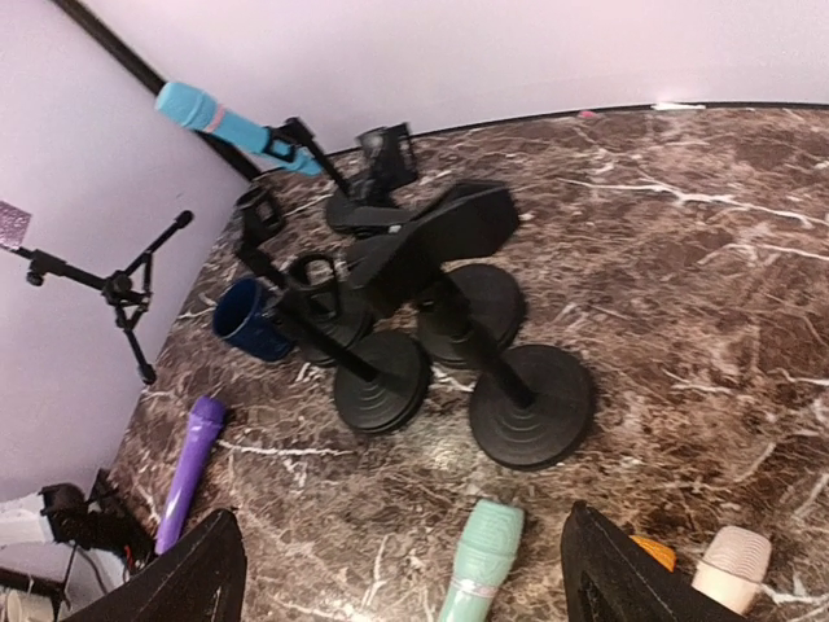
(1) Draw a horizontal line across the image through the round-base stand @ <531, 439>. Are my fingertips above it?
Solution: No
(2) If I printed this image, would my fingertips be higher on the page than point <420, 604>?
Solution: Yes
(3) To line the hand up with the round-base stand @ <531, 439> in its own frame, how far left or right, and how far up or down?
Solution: Right by 10.0 cm; down by 14.4 cm
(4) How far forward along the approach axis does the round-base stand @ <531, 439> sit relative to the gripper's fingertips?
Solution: 19.1 cm
